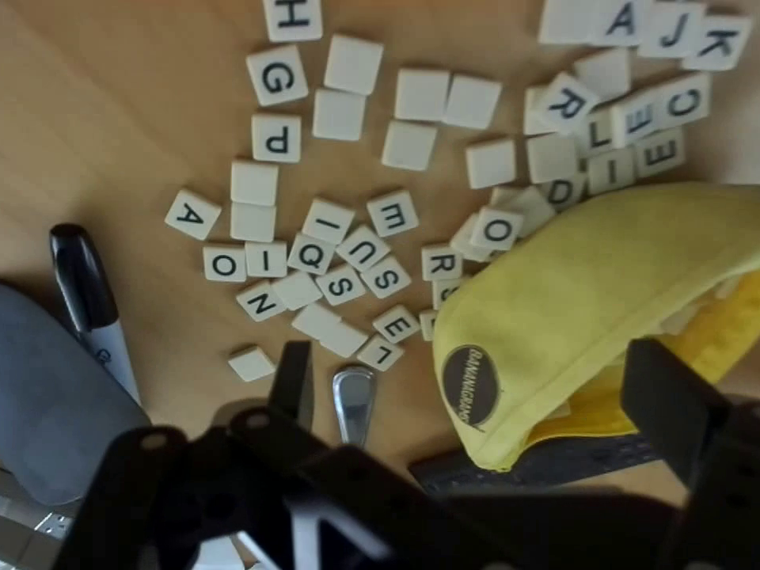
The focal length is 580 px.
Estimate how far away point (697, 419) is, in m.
0.126
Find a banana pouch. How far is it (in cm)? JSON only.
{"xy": [556, 292], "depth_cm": 24.1}
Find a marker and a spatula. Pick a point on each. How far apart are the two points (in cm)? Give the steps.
Marker: at (93, 307), depth ≈ 26.1 cm
Spatula: at (29, 379), depth ≈ 27.2 cm
Gap in the image plane ≈ 4.9 cm
Depth gap = 27.2 − 26.1 = 1.1 cm
Straight-line distance = √(gap in the image plane² + depth gap²) = √(4.9² + 1.1²) = 5.0 cm
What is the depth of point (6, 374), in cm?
27.3
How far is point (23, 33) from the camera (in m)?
0.206
